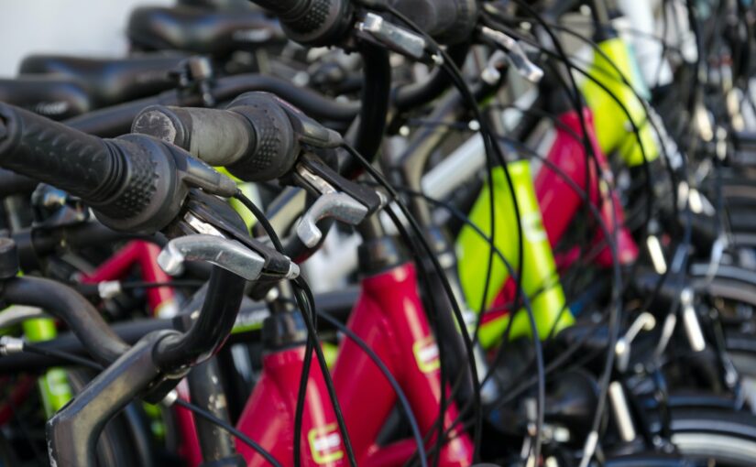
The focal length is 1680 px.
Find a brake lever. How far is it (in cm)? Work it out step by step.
Location: (213, 255)
Edges: (161, 251), (297, 267)
Size in pixels = sqrt((297 - 161)^2 + (267 - 251)^2) = 137 px
Actual size ≈ 8.7 cm
Depth = focal length * actual size / size in pixels = 1680 * 8.7 / 137 = 106.7 cm
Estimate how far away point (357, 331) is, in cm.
168.4
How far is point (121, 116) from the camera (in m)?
1.622
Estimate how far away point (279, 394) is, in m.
1.532
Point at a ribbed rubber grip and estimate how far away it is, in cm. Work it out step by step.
Location: (265, 139)
Edges: (260, 93), (269, 179)
Size in pixels = sqrt((269 - 260)^2 + (179 - 93)^2) = 86 px
Actual size ≈ 6.1 cm
Depth = focal length * actual size / size in pixels = 1680 * 6.1 / 86 = 119.2 cm
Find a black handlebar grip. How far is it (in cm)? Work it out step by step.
Location: (229, 135)
Edges: (134, 120), (299, 146)
Size in pixels = sqrt((299 - 134)^2 + (146 - 120)^2) = 167 px
Actual size ≈ 11.5 cm
Depth = focal length * actual size / size in pixels = 1680 * 11.5 / 167 = 115.7 cm
